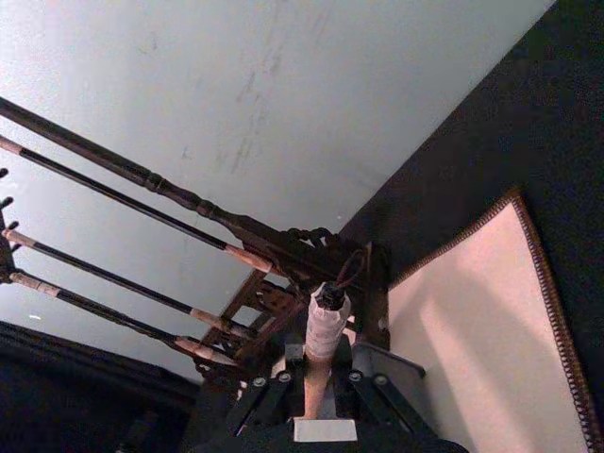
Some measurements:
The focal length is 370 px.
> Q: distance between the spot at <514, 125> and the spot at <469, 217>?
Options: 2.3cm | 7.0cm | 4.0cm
7.0cm
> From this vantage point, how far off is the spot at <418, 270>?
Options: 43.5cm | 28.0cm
28.0cm
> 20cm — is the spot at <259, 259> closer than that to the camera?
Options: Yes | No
No
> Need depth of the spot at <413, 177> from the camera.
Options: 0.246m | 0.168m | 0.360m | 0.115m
0.360m
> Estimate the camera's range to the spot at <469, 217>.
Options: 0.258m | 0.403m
0.258m
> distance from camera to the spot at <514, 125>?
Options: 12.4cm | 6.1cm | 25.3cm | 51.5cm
25.3cm
